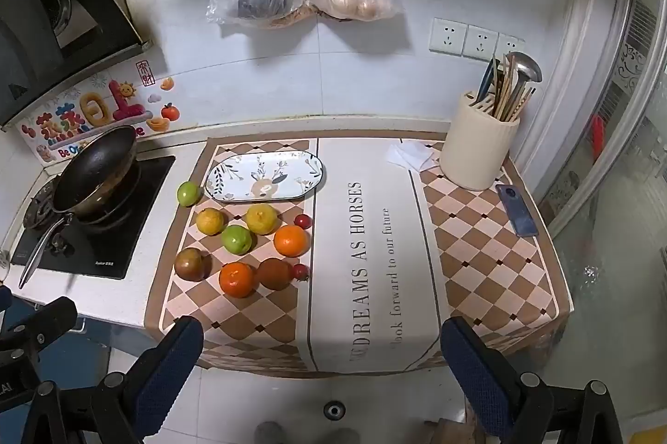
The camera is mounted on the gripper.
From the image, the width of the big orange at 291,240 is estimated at 63 mm.
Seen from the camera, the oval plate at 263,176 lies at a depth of 668 mm.
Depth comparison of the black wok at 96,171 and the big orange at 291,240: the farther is the black wok.
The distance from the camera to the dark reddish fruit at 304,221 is 571 mm.
